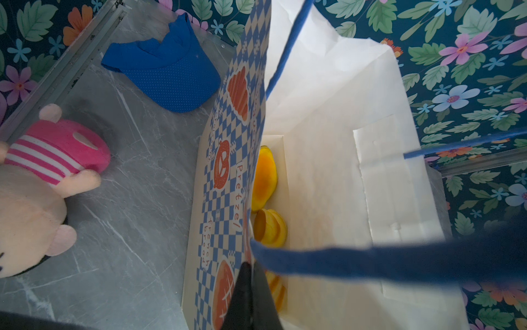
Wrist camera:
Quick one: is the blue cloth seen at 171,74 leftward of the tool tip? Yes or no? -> Yes.
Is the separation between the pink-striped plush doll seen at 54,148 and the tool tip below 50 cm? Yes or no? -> Yes.
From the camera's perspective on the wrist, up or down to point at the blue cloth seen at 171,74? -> up
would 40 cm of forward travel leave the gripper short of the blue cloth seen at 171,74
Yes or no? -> No.
